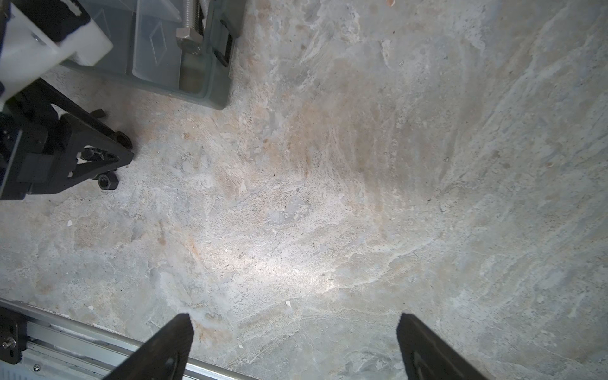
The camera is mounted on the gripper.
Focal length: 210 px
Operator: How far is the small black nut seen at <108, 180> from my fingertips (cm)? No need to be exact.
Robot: 29
